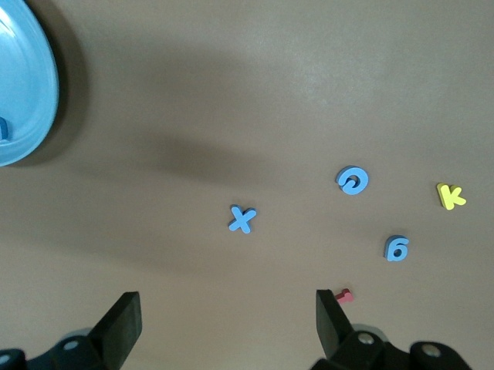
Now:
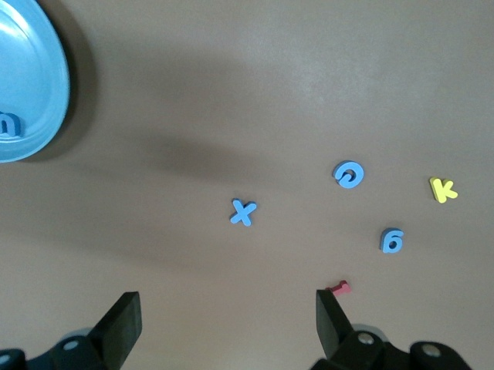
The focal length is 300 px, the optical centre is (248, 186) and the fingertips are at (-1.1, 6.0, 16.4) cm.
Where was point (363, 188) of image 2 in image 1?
[368, 194]
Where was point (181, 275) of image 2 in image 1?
[179, 280]
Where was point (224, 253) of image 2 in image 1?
[222, 261]
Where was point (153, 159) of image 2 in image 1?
[149, 164]
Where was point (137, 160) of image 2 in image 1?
[132, 164]
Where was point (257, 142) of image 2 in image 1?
[257, 147]
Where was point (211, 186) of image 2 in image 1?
[208, 191]
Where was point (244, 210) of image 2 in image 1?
[243, 217]
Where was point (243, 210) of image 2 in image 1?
[242, 217]
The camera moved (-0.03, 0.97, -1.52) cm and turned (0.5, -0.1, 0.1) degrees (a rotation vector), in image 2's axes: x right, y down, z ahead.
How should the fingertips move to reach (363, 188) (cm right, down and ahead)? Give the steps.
Match in image 1: (368, 194)
Lens distortion: small
With the camera's turn undone = (368, 194) rotated by (-0.5, 0.1, -0.1) degrees = (369, 196)
Disparity in y = 196 - 188 = 8 px, too small to triangulate
Depth ≈ 35.7 cm
Right of the camera = (x - centre x) × depth / focal length = (363 - 248) × 35.7 / 300 = 13.7 cm
Down from the camera = (y - centre y) × depth / focal length = (188 - 186) × 35.7 / 300 = 0.2 cm
Offset = (right, down, depth) - fingertips = (13.7, 0.2, 35.7) - (-1.1, 6.0, 16.4) = (14.8, -5.8, 19.3) cm
Would closing now pinch that exact spot? no
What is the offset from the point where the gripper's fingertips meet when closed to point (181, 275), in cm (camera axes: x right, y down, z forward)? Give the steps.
Match in image 1: (179, 280)
Lens distortion: small
With the camera's turn undone = (179, 280) rotated by (-0.5, 0.1, -0.1) degrees = (180, 283)
Disparity in y = 283 - 275 = 8 px, too small to triangulate
Depth ≈ 40.5 cm
Right of the camera ≈ -9.2 cm
Down from the camera ≈ 12.2 cm
Offset = (right, down, depth) - fingertips = (-9.2, 12.2, 40.5) - (-1.1, 6.0, 16.4) = (-8.1, 6.2, 24.1) cm
Would closing now pinch that exact spot? no
